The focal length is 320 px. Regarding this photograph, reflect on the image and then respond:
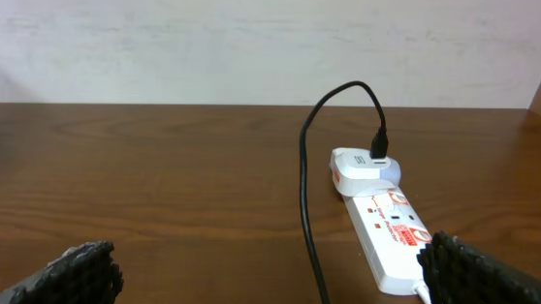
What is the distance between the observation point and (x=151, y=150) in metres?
0.461

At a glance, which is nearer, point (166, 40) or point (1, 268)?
point (1, 268)

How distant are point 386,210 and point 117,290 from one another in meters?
0.284

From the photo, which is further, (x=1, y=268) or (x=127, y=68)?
(x=127, y=68)

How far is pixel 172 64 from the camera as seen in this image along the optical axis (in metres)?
0.574

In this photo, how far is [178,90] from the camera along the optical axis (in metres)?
0.602

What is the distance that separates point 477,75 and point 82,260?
718 mm

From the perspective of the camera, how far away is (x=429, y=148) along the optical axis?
49.1cm

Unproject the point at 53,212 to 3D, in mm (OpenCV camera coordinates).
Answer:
(-243, 68, 342)

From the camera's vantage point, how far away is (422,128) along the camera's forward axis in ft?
1.802

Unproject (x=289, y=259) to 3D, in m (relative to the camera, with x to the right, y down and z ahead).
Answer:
(0.018, 0.103, 0.299)

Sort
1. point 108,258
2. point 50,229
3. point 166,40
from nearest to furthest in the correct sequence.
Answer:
point 108,258 → point 50,229 → point 166,40

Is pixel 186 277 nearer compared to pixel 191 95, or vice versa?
pixel 186 277

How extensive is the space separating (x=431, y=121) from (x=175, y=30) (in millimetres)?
484

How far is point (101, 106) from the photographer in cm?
59.6

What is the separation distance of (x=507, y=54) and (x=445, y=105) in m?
0.132

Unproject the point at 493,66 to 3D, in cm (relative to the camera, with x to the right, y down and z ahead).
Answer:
(42.1, -16.3, 60.6)

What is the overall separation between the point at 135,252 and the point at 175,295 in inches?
2.69

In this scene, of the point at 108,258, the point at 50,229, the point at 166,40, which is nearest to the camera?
the point at 108,258

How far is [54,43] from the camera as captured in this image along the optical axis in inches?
21.36

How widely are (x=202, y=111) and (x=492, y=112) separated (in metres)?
0.557

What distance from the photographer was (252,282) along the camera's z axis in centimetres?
27.7

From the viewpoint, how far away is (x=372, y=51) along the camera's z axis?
582 mm
